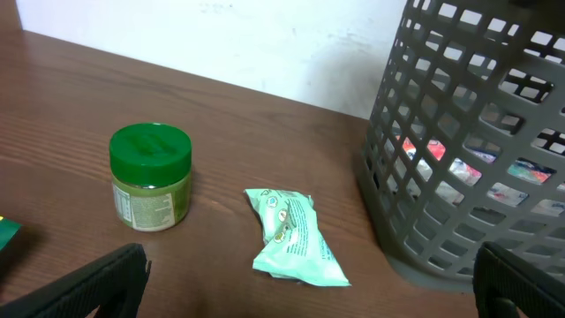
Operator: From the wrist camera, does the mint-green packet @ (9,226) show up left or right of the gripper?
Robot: left
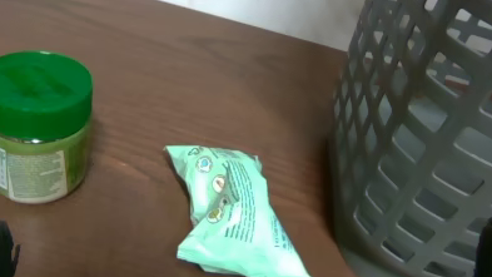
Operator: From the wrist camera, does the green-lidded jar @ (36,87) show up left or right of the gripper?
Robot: left
